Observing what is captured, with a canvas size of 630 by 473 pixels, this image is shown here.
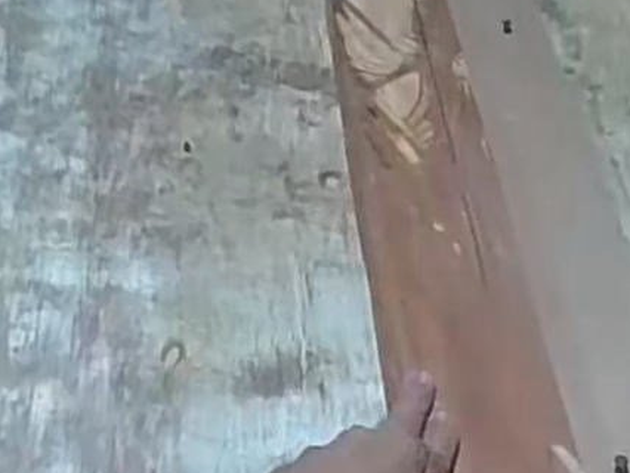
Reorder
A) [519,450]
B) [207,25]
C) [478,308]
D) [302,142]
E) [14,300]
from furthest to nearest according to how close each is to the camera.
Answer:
[207,25] → [302,142] → [14,300] → [478,308] → [519,450]

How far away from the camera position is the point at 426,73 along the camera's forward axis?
0.77 metres

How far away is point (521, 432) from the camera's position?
57.8 centimetres

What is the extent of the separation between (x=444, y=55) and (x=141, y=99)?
0.24 m

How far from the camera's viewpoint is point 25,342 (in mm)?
679

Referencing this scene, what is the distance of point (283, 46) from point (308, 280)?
249 mm

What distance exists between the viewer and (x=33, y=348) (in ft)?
2.22

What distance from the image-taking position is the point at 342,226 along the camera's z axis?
74.2 cm

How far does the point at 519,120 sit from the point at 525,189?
7.6 cm

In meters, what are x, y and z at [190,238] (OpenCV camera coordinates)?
(-0.089, 0.002, 0.731)

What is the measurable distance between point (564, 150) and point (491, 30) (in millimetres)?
130

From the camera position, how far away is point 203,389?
65.3 centimetres

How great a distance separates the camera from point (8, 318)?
2.271 feet

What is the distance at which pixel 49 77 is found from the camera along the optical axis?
84.9 centimetres

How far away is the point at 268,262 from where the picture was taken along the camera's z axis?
72.0 cm

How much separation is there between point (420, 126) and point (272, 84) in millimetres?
155

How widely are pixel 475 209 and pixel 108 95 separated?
1.070 feet

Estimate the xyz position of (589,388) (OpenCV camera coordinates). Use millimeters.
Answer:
(164, 91, 616)

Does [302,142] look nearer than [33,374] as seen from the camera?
No

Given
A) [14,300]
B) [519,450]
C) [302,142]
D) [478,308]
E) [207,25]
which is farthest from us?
[207,25]

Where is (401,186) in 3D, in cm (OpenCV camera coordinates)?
(5.9, -3.4, 70.0)

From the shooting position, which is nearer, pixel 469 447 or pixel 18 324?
pixel 469 447
